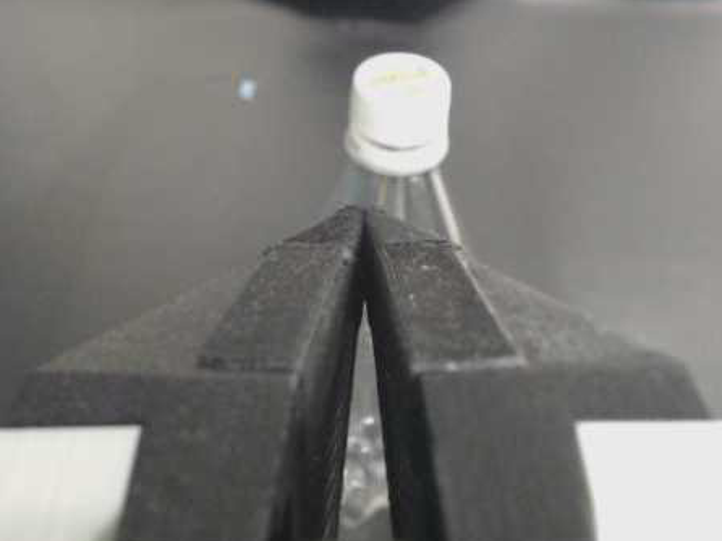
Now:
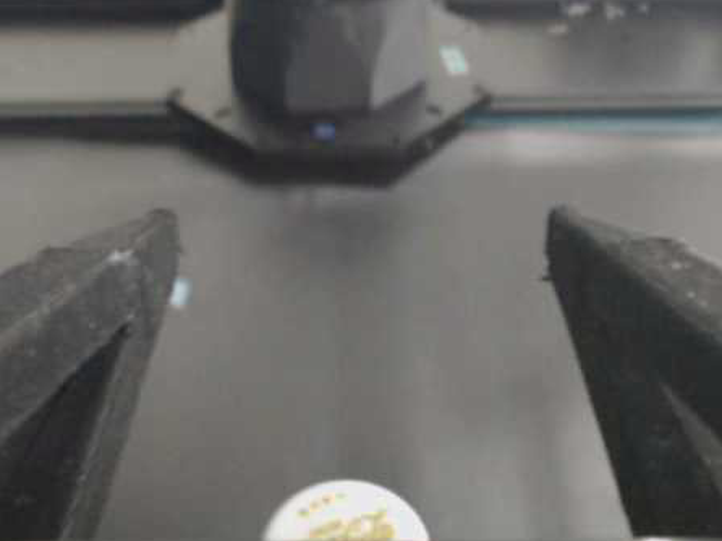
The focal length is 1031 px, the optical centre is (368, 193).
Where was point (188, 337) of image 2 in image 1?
[257, 113]
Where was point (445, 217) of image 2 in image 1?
[463, 46]
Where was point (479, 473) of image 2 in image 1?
[476, 207]
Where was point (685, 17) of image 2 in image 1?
out of view
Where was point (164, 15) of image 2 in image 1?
out of view
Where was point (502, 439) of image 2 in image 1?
[495, 188]
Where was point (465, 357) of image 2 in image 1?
[471, 137]
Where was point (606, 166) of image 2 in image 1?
[598, 17]
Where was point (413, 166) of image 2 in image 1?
[439, 9]
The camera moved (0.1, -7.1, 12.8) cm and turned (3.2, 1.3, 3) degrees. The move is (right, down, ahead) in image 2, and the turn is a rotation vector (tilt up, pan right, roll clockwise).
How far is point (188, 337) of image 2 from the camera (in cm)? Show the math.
Same point in image 1: (257, 113)
Lens distortion: small
With the camera's turn undone = (257, 113) rotated by (-3.2, -1.3, -3) degrees = (231, 177)
Parallax in y = 177 - 337 = -160 px
Pixels from centre = 177 - 193 = -16 px
Depth = (focal length · move down - pixels from centre · move ahead) / parallax = (1031 · (-7.1) - (-16) · 12.8) / (-160) = (-7320.1 - (-204.8)) / (-160) = -7115.3 / (-160) = 44.5 cm
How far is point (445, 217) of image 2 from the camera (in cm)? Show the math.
Same point in image 1: (463, 46)
Lens distortion: small
With the camera's turn undone = (463, 46) rotated by (-3.2, -1.3, -3) degrees = (433, 100)
Parallax in y = 100 - 217 = -117 px
Pixels from centre = 100 - 193 = -93 px
Depth = (focal length · move down - pixels from centre · move ahead) / parallax = (1031 · (-7.1) - (-93) · 12.8) / (-117) = (-7320.1 - (-1190.4)) / (-117) = -6129.7 / (-117) = 52.4 cm
